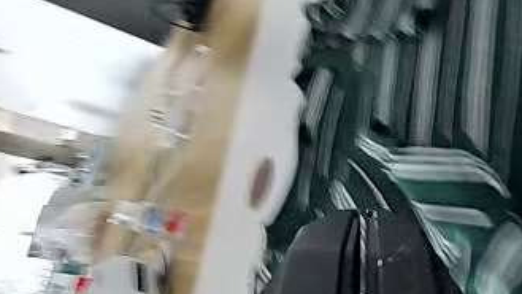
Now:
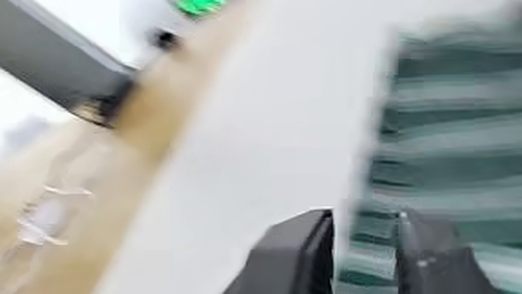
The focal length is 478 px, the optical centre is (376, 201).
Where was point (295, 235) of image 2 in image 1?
on the gripper
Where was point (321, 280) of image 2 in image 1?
on the gripper
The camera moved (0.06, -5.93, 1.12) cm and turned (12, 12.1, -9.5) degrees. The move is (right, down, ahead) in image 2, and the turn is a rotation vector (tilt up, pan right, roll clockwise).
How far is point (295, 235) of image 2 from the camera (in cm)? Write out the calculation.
Same point in image 1: it moves with the camera, so can't triangulate
Depth by eye ≈ 8.1 cm
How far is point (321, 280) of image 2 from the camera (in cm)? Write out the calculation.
Same point in image 1: it moves with the camera, so can't triangulate
Depth by eye ≈ 7.8 cm
